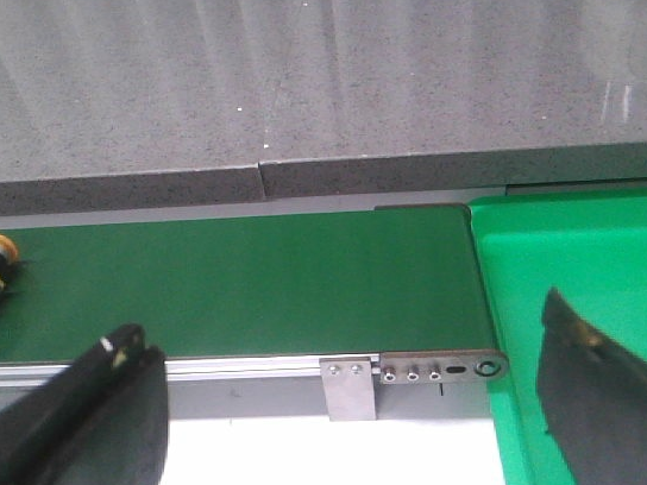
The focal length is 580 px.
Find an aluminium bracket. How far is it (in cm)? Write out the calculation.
Pixel: (350, 386)
Edges: (324, 390), (374, 387)
Size in the image = √((374 − 324)² + (390 − 387)²) = 50 px
Real size ≈ 3.4 cm
Depth = focal length × real size ÷ size in the image = 580 × 3.4 ÷ 50 = 39.4 cm
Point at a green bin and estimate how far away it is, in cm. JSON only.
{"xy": [602, 264], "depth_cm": 51.6}
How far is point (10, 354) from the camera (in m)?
0.408
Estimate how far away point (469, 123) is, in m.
0.549
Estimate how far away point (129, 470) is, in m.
0.100
